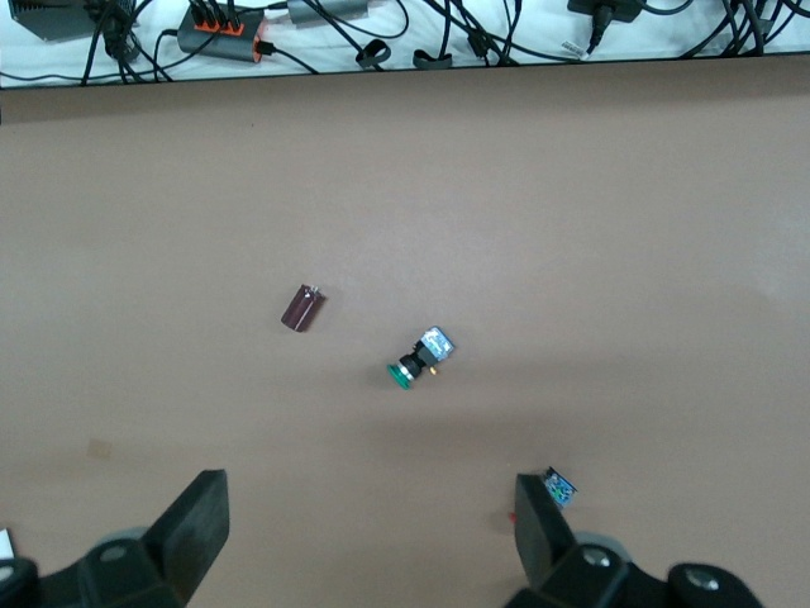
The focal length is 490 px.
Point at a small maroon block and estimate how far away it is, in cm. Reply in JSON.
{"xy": [301, 308], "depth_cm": 57.5}
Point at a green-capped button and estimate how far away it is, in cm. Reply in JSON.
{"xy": [418, 360], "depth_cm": 56.8}
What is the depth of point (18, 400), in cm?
61.7
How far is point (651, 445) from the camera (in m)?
0.580
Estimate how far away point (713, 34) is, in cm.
56.5
